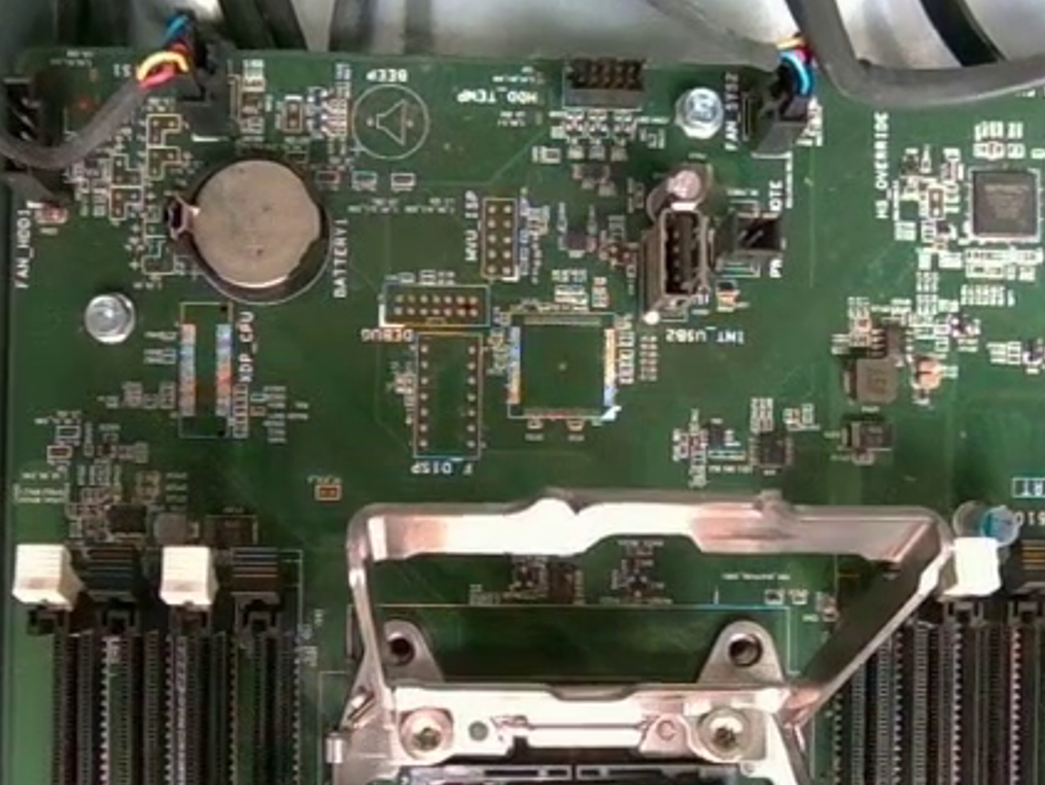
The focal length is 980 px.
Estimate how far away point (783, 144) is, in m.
0.157
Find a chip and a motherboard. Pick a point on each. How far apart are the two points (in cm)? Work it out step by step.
Chip: pixel (1006, 196), depth ≈ 16.2 cm
Motherboard: pixel (340, 283), depth ≈ 15.8 cm
Gap across the image ≈ 11.1 cm
Depth gap = 16.2 − 15.8 = 0.4 cm
Total distance = √(gap across the image² + depth gap²) = √(11.1² + 0.4²) = 11.1 cm
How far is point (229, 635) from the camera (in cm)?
15.2
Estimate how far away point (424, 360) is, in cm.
15.8
